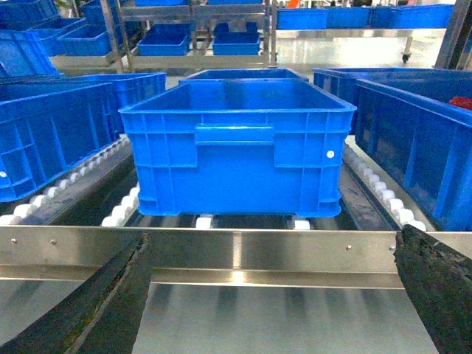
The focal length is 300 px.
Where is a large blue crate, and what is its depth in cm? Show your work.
Position in the image: (256, 147)
Endpoints: (132, 146), (342, 148)
Apparent size = √((342 - 132)² + (148 - 146)²) = 210 px
Physical size ≈ 29.1 cm
Distance = focal length · physical size / apparent size = 300 · 29.1 / 210 = 41.6 cm
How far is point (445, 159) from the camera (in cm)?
42.3
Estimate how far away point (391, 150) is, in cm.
60.9
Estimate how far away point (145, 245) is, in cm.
9.2
